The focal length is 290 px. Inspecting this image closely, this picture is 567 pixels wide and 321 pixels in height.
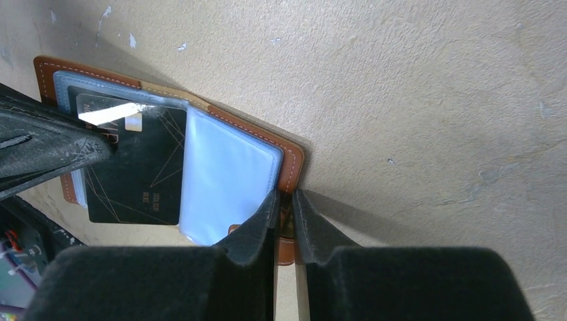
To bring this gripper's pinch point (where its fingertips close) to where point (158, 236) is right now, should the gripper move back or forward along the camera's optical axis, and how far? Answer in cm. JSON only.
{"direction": "forward", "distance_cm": 8.2}

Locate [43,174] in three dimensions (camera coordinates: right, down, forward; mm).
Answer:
(-130, 5, 152)

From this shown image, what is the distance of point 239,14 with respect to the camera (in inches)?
5.01

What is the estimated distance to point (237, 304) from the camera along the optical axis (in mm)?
50

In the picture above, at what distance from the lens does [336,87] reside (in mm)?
121

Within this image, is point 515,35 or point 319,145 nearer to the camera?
point 515,35

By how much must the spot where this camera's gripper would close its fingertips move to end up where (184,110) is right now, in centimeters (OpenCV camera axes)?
(-5.5, -4.5, 0.6)

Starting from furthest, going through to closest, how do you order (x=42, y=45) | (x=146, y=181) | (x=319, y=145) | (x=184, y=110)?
(x=42, y=45) > (x=146, y=181) > (x=184, y=110) > (x=319, y=145)

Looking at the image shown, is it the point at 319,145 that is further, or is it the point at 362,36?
the point at 319,145

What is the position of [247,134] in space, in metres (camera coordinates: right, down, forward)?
(-0.021, -0.015, 0.145)

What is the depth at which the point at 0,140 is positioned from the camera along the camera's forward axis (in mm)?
140

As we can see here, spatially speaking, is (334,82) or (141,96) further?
(141,96)

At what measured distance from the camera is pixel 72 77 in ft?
0.507

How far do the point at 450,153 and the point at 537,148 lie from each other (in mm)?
27

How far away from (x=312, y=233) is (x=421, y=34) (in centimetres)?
7.8

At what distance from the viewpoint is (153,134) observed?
0.162 metres

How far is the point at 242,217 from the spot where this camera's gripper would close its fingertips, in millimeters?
31

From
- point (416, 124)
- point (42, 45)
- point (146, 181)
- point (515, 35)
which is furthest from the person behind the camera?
point (42, 45)

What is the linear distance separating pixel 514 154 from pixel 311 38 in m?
0.087

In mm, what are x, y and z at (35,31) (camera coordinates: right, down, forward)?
(-173, -92, 197)

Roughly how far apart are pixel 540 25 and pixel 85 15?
8.61 inches

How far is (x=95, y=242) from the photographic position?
0.291 meters

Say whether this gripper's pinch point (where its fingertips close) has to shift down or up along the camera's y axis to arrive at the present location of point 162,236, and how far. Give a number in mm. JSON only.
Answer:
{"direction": "down", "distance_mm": 41}

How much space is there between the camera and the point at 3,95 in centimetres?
14.3

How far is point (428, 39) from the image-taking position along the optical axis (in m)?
0.100

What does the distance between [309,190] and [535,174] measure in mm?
90
